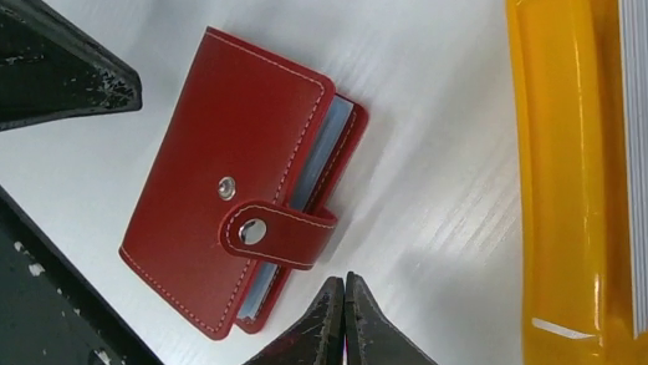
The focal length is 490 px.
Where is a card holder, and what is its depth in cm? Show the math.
Location: (235, 126)
Edge pixels: (193, 324), (295, 64)
Apparent size = sqrt((295 - 193)^2 + (324 - 64)^2) = 279 px
Actual size: about 10.5 cm
Depth = focal length * actual size / apparent size = 490 * 10.5 / 279 = 18.4 cm
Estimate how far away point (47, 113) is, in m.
0.179
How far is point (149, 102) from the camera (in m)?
0.226
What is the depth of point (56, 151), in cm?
25.0
